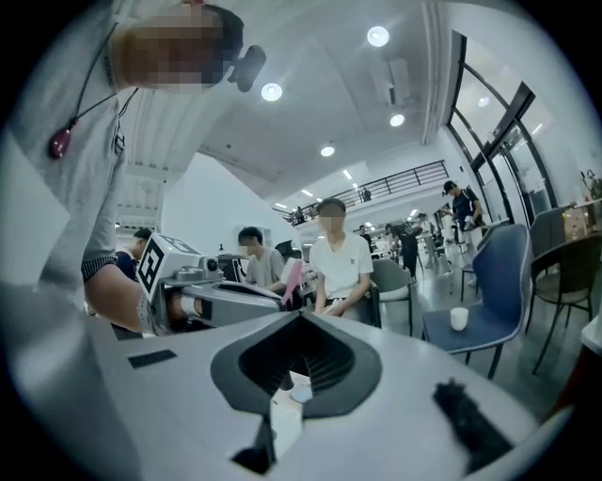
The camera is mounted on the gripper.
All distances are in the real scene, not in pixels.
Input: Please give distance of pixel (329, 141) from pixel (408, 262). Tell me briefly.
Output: From pixel (329, 141) to pixel (408, 262) it is 543 cm.
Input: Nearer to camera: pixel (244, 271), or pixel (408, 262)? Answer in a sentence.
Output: When pixel (244, 271) and pixel (408, 262) are compared by distance to the camera, the closer is pixel (244, 271).
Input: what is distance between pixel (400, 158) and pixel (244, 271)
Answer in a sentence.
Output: The vector from pixel (400, 158) to pixel (244, 271) has a length of 694 cm.
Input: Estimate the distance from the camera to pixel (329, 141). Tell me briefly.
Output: The camera depth at pixel (329, 141) is 516 cm.
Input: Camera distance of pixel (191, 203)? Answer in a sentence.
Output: From the viewpoint of this photo, pixel (191, 203) is 217 cm away.
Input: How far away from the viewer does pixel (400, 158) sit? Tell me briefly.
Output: Pixel (400, 158) is at a depth of 482 cm.
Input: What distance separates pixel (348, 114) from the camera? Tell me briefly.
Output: Pixel (348, 114) has a depth from the camera of 392 cm.
